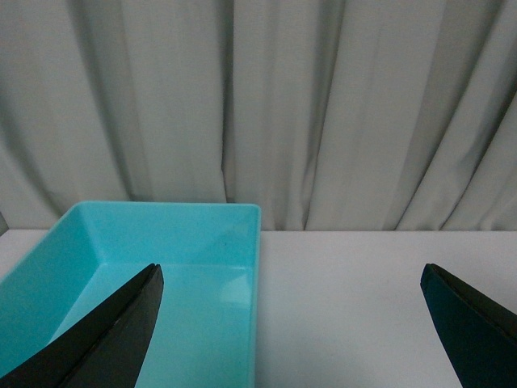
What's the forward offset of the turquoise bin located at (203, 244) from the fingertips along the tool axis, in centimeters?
about 27.4 cm
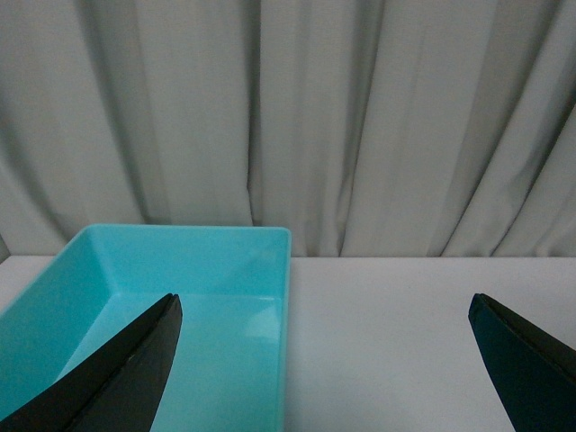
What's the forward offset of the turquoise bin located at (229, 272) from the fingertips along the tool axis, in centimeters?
about 27.4 cm
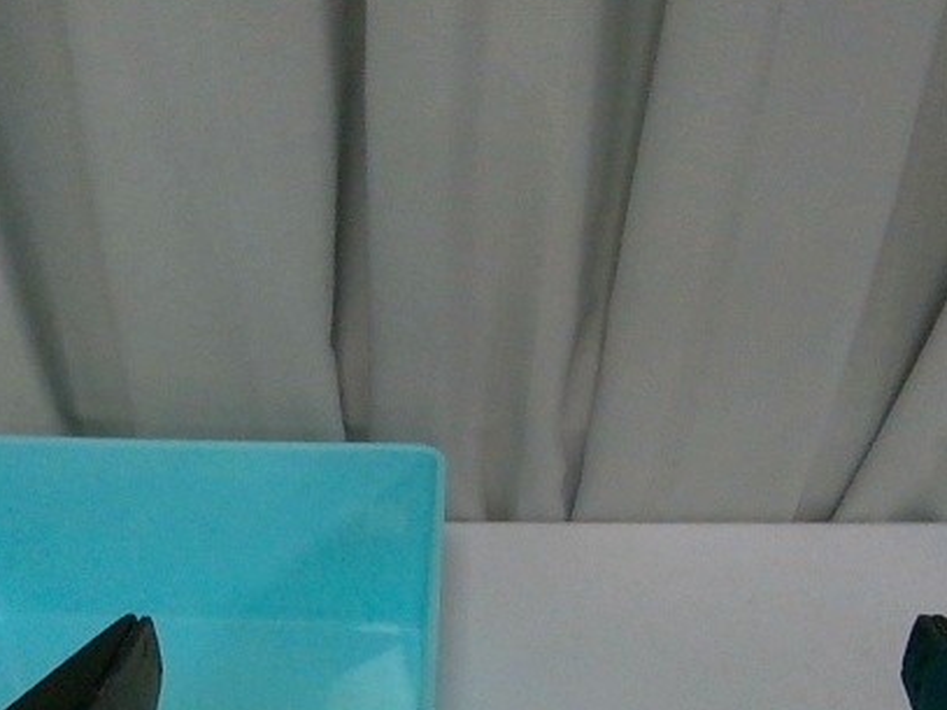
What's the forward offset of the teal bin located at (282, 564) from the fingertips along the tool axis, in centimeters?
about 27.4 cm
